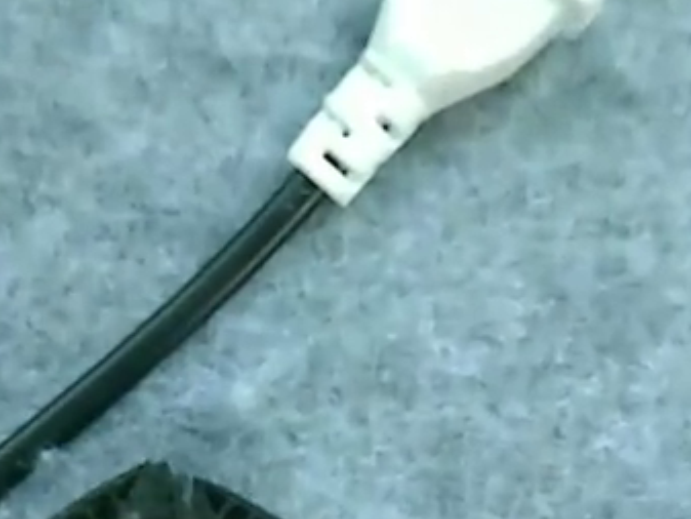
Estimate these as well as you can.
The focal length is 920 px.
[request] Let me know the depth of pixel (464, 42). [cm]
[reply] 11.7
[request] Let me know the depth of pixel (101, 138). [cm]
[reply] 12.9
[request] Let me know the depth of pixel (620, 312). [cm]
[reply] 13.4
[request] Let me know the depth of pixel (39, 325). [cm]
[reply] 12.6
